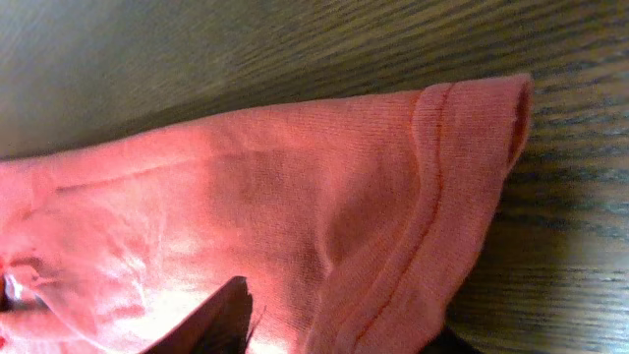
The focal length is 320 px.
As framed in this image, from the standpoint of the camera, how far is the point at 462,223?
7.4 centimetres

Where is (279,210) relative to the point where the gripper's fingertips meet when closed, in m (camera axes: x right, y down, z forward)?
(-0.010, -0.023, 0.012)

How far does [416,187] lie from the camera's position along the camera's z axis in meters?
0.08

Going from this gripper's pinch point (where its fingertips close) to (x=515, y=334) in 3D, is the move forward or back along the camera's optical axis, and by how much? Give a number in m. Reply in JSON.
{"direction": "back", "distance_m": 0.017}

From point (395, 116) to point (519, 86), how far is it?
27 mm

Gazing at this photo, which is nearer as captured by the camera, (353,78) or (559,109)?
(559,109)

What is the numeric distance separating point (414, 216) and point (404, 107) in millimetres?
28

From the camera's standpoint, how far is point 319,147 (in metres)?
0.10

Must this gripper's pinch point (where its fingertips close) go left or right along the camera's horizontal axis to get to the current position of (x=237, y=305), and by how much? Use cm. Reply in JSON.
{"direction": "left", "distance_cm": 1.9}

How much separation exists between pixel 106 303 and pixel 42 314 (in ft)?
0.40

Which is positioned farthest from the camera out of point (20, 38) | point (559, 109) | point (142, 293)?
point (20, 38)

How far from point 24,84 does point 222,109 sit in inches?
9.44

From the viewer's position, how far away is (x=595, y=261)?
0.222 ft

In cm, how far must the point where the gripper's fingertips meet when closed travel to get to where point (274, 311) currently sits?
2.2

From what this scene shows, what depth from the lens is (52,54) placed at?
0.716ft

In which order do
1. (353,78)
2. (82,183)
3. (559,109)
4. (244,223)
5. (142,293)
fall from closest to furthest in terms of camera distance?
(559,109)
(353,78)
(244,223)
(142,293)
(82,183)

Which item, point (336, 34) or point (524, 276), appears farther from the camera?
point (336, 34)

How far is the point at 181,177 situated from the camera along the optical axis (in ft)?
0.44

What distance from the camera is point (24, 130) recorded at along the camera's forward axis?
267 millimetres

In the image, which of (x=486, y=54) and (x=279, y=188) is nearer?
(x=486, y=54)

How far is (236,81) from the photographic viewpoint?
0.400ft

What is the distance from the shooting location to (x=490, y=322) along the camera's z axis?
8.0cm

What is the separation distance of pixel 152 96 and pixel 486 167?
148mm

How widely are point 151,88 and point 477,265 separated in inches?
6.10

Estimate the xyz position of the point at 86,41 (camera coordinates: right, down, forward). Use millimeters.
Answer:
(-133, -80, 187)

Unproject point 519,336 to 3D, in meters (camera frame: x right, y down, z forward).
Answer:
(0.051, 0.039, 0.077)

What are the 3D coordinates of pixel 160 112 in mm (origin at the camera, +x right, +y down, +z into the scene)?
(-72, -30, 152)
